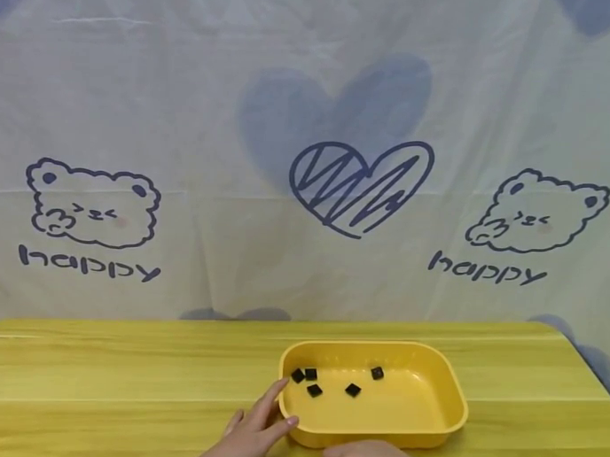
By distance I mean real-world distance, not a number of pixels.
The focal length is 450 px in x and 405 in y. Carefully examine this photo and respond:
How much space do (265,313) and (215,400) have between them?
0.20m

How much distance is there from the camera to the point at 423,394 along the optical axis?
635 millimetres

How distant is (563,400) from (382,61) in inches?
23.11

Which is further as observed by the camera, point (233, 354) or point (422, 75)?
point (233, 354)

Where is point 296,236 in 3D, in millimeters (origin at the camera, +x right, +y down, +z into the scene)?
(-14, 13, 651)

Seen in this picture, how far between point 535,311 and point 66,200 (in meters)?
0.78

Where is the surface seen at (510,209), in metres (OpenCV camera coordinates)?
(0.293, -0.030, 0.651)

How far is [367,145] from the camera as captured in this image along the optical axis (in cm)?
56.6

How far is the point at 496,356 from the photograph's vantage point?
2.332ft

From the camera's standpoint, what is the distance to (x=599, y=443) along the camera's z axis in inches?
23.49

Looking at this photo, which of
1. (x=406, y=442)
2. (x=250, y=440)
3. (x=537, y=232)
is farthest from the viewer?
(x=537, y=232)

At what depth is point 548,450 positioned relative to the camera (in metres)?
0.58

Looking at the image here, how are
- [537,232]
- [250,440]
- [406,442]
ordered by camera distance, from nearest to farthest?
1. [250,440]
2. [406,442]
3. [537,232]

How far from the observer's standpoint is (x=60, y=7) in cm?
46.5

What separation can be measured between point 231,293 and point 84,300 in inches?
9.78

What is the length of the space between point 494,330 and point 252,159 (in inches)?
21.07

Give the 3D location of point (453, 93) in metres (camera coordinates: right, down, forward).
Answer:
(0.171, -0.172, 0.536)

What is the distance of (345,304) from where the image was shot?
2.534ft

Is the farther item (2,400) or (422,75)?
(2,400)

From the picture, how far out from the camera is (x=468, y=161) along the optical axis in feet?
1.96

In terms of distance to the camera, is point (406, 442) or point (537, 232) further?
point (537, 232)

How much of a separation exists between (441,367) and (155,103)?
0.54m

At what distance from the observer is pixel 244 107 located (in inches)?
20.34
